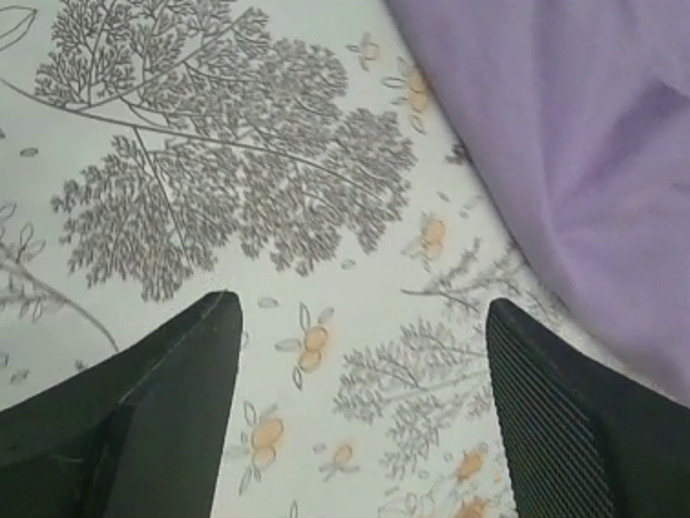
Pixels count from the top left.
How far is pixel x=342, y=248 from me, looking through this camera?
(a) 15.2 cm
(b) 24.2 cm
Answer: b
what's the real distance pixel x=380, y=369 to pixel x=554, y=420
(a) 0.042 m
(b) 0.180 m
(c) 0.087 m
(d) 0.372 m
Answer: b
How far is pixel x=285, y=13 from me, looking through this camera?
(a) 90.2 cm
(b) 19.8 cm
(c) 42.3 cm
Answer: b
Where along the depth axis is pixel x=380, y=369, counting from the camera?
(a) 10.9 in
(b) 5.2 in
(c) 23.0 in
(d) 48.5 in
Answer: a
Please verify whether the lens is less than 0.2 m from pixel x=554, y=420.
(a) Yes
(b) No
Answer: a
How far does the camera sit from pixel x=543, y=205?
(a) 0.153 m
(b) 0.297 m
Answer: b
